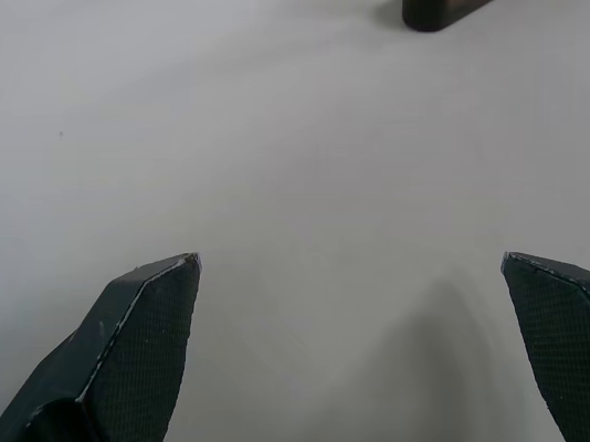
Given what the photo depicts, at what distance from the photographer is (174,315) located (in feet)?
0.28

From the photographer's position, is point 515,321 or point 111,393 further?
point 515,321

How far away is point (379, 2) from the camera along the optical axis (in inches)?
8.16

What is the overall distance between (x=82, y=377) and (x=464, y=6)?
0.20 m

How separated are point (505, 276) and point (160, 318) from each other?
7.8 cm

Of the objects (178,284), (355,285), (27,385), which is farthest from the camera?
(355,285)

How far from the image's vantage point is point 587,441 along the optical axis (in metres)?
0.07

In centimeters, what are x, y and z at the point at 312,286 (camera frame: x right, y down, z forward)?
(0.5, 1.9, 12.5)

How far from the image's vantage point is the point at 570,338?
0.07 metres

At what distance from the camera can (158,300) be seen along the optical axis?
79 millimetres

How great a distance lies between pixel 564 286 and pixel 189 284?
7.4 cm

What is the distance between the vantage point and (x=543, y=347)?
0.271 ft

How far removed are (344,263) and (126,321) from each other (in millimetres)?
74

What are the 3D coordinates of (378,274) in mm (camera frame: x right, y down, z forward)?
(24, 15, 125)

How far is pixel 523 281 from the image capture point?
9.2 cm

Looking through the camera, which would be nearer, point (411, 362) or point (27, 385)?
point (27, 385)

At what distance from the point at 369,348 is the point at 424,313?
1.8 cm

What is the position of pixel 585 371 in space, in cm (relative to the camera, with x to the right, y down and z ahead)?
(4.8, 2.5, 6.9)

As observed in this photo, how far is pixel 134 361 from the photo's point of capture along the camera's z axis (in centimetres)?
6.7

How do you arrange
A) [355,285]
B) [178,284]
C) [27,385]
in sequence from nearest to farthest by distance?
[27,385] → [178,284] → [355,285]

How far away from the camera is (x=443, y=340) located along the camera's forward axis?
11.1 centimetres

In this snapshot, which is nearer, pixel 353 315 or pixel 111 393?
pixel 111 393

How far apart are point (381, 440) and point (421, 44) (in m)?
0.16
